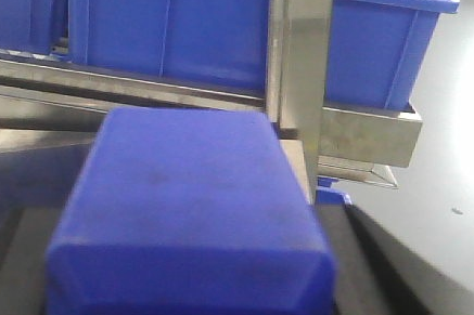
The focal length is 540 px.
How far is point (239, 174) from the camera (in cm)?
9.5
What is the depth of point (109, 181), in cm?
9.2
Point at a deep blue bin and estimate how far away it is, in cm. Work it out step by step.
Position in the image: (189, 258)
Opposite edges: (51, 241), (324, 241)
Size in the image = 324 - 51 = 273 px
Physical size ≈ 3.9 cm
Depth = focal length * physical size / size in the image = 540 * 3.9 / 273 = 7.7 cm
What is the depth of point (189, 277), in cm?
7.5
